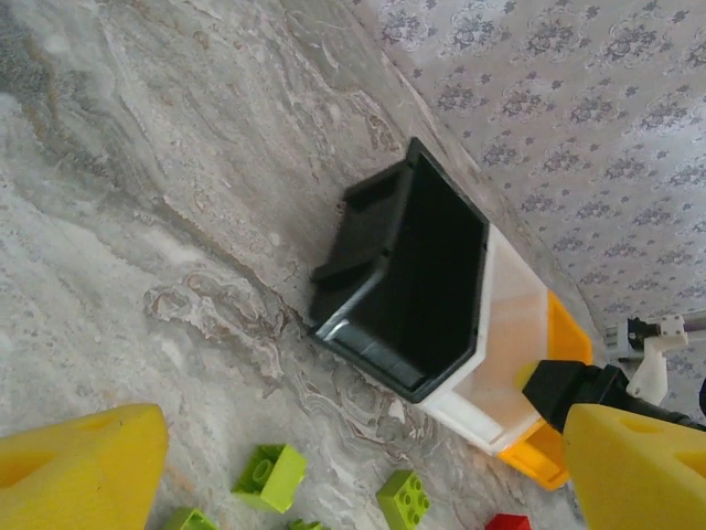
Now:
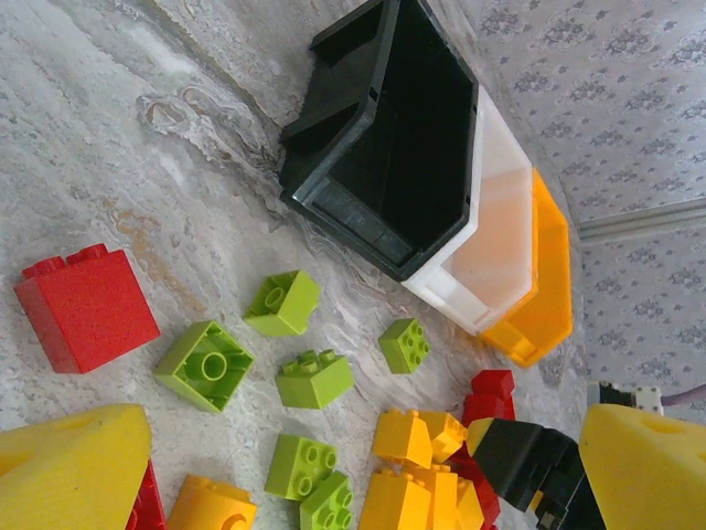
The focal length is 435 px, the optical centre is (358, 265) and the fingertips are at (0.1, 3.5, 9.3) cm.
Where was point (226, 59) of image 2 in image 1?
[229, 240]
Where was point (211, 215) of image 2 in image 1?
[206, 391]
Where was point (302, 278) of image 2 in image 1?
[288, 452]
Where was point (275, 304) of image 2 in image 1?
[262, 478]
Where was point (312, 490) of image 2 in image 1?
out of view
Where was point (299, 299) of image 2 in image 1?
[284, 475]
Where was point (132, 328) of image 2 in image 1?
out of view
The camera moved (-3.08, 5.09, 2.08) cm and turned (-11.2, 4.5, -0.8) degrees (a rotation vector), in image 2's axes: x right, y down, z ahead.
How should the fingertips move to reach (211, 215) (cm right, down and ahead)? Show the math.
Match in image 1: (206, 391)
Lens distortion: small
Corrected for the turn = (206, 391) rotated by (11.2, -4.5, 0.8) degrees = (172, 303)
Parallax in y = 303 - 215 = 88 px
Pixels from centre = 303 - 265 = 38 px
Depth = (focal length * move down - pixels from centre * move ahead) / parallax = (435 * 5.09 - 38 * 2.08) / 88 = (2214.15 - 79.04) / 88 = 2135.11 / 88 = 24.3 cm
Right of the camera = (x - centre x) * depth / focal length = (211 - 358) * 24.3 / 435 = -8.2 cm
Down from the camera = (y - centre y) * depth / focal length = (215 - 265) * 24.3 / 435 = -2.8 cm
From the fingertips = (right, down, depth) - fingertips = (-8.2, -2.8, 24.3) - (0.1, 3.5, 9.3) = (-8.3, -6.3, 15.0) cm
Is that point where the fingertips would close? no
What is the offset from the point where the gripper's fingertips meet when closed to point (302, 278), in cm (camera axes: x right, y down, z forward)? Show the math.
Match in image 1: (288, 452)
Lens distortion: small
Corrected for the turn = (288, 452) rotated by (11.2, -4.5, 0.8) degrees = (256, 359)
Parallax in y = 359 - 278 = 81 px
Pixels from centre = 359 - 265 = 94 px
Depth = (focal length * move down - pixels from centre * move ahead) / parallax = (435 * 5.09 - 94 * 2.08) / 81 = (2214.15 - 195.52) / 81 = 2018.63 / 81 = 24.9 cm
Right of the camera = (x - centre x) * depth / focal length = (302 - 358) * 24.9 / 435 = -3.2 cm
Down from the camera = (y - centre y) * depth / focal length = (278 - 265) * 24.9 / 435 = 0.7 cm
From the fingertips = (right, down, depth) - fingertips = (-3.2, 0.7, 24.9) - (0.1, 3.5, 9.3) = (-3.3, -2.8, 15.6) cm
Is that point where the fingertips would close? no
